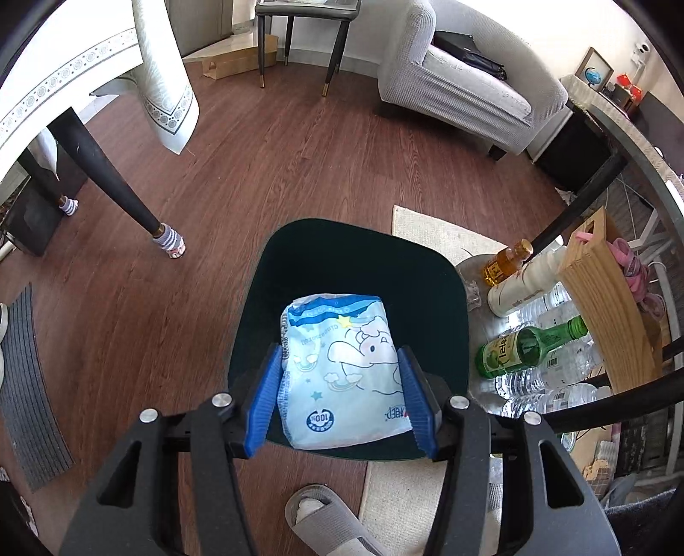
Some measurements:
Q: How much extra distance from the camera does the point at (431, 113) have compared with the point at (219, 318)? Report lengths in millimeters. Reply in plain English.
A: The point at (431, 113) is more remote from the camera than the point at (219, 318) by 330 mm.
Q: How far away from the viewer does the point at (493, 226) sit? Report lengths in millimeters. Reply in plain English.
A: The camera is separated from the point at (493, 226) by 767 mm.
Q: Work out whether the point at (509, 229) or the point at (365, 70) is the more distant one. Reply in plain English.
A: From the camera's viewpoint, the farther of the point at (509, 229) and the point at (365, 70) is the point at (365, 70).
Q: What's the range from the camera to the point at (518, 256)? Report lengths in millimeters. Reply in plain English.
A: The distance between the camera and the point at (518, 256) comes out to 393 mm.
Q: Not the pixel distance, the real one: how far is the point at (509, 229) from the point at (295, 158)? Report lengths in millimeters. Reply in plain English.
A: The real-world distance between the point at (509, 229) and the point at (295, 158) is approximately 763 mm.
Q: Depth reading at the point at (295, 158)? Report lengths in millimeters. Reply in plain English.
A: Relative to the camera, the point at (295, 158) sits at a depth of 715 mm.
